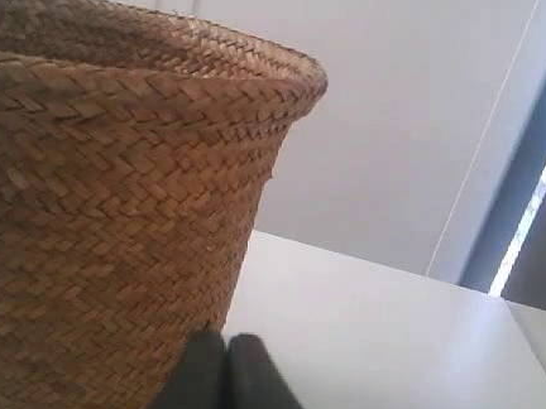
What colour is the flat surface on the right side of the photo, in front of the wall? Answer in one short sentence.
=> The flat surface is white.
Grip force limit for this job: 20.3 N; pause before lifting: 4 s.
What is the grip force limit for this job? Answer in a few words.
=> 20.3 N
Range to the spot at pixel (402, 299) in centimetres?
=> 68.1cm
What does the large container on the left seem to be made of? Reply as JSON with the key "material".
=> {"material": "woven plant fibre"}
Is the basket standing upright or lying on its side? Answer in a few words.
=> Standing upright
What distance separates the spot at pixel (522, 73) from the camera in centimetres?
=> 97.2cm
